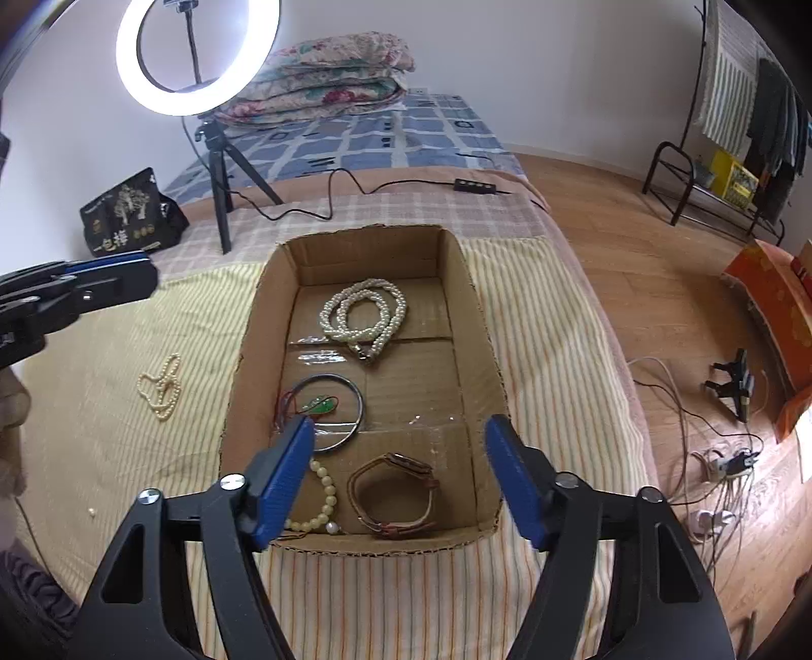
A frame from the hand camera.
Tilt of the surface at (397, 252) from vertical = 12°
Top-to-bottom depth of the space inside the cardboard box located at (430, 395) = 55 mm
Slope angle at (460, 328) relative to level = 77°
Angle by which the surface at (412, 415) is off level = 2°
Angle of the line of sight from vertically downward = 37°
